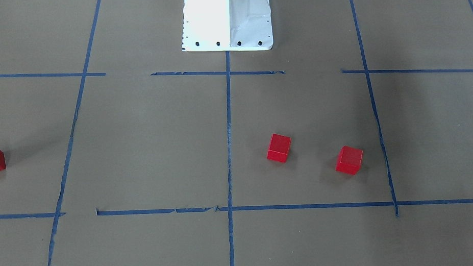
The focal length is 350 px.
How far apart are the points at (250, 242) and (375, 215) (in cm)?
30.5
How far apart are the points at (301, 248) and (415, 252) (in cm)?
26.2
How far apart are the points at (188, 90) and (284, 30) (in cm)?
35.7
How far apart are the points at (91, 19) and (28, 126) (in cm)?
38.4
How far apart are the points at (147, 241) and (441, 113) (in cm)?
83.7
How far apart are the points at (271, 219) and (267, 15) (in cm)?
63.1
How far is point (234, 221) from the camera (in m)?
0.820
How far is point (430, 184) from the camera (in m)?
0.883
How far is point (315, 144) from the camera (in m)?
0.916
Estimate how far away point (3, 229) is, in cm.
79.1
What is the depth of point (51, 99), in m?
0.934
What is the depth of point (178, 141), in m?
0.896
